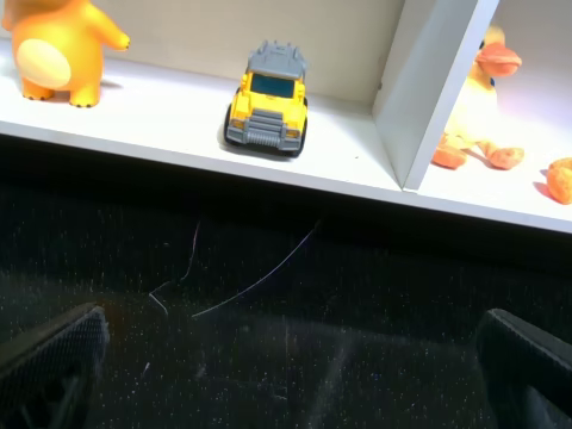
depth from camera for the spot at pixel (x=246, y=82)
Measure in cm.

29.2

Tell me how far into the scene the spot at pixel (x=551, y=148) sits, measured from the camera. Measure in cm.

42.5

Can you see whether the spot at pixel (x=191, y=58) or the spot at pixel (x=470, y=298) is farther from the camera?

spot at pixel (x=191, y=58)

